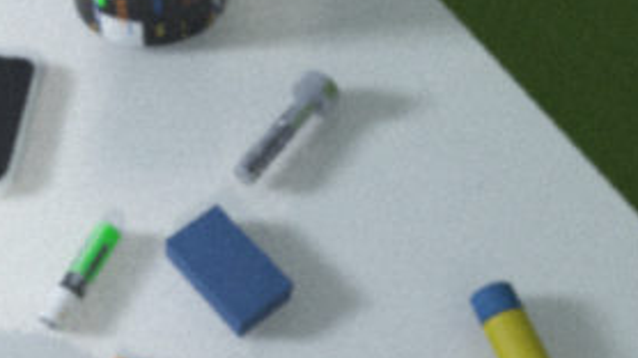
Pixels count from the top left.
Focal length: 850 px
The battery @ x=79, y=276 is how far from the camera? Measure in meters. 0.299 m
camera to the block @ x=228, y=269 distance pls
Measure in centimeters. 30.4 cm
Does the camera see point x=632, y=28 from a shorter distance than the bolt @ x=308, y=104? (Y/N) N
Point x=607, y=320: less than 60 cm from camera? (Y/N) Y
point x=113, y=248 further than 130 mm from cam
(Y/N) Y
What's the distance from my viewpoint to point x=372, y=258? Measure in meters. 0.329 m
